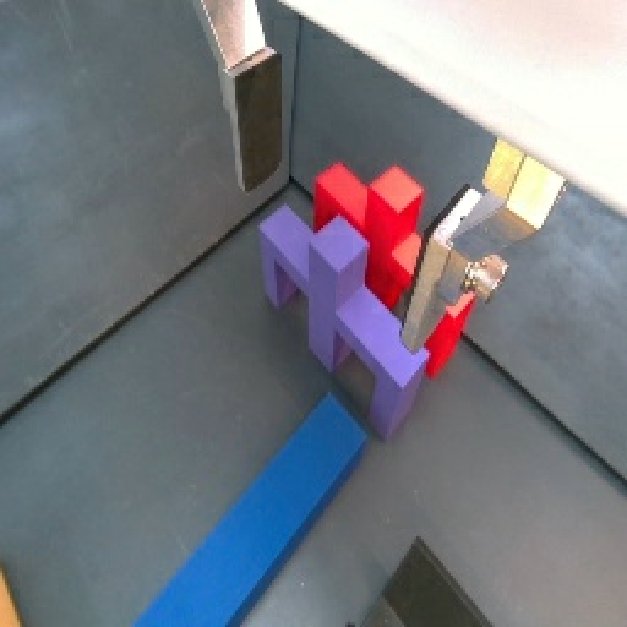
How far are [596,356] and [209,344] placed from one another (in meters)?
0.311

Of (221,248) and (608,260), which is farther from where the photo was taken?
(221,248)

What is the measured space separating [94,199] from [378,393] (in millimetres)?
269

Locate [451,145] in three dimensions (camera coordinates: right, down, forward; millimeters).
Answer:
(123, -108, 323)

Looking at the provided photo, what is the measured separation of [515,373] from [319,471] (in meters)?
0.184

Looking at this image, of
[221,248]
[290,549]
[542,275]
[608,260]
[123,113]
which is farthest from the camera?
[221,248]

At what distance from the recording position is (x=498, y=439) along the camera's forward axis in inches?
11.96

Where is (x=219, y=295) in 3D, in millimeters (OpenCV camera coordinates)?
(-84, -15, 371)

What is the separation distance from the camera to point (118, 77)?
1.096ft

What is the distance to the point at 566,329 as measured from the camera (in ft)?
0.974

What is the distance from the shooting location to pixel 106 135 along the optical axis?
33.2cm

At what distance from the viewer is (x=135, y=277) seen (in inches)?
13.89

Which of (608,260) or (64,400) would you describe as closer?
(608,260)

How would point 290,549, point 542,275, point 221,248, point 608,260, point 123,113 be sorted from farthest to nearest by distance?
point 221,248 → point 123,113 → point 542,275 → point 608,260 → point 290,549

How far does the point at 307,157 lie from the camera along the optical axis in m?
0.437

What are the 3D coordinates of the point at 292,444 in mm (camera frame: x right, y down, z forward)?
(-9, 66, 264)

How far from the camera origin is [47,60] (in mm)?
305

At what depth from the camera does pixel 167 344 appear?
1.131 ft

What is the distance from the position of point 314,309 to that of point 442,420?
12.4 centimetres

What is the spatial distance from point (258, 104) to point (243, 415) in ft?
0.664

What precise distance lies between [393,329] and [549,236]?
143 mm

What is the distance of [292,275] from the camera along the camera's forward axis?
0.308 m
